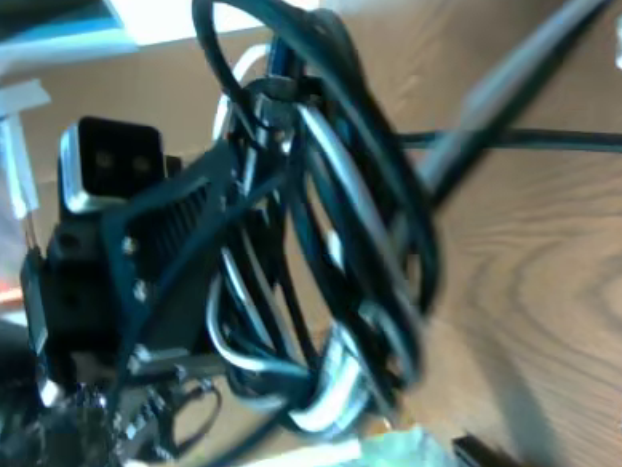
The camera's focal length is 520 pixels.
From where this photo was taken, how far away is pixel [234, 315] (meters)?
Around 0.175 m

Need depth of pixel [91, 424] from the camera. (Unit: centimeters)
Around 9.4 cm

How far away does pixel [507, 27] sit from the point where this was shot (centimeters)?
Around 31.1 cm

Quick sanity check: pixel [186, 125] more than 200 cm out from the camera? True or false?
False

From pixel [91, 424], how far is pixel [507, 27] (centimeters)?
Around 31.4 cm

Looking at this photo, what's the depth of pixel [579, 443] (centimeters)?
Around 33.6 cm

